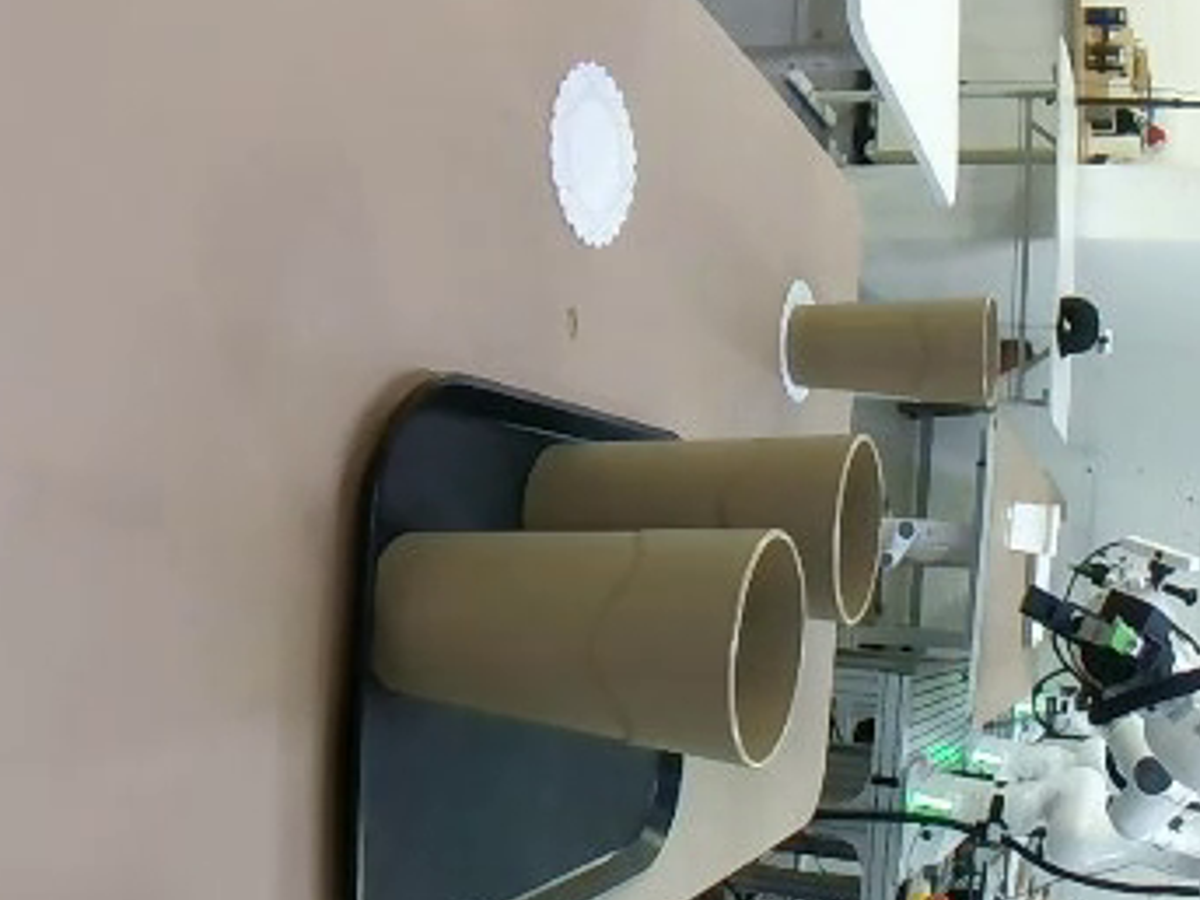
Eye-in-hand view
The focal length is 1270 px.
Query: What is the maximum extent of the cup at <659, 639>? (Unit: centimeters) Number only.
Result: 16.8
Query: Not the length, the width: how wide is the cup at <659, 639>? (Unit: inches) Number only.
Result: 2.8
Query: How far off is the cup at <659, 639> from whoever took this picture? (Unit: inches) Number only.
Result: 16.8
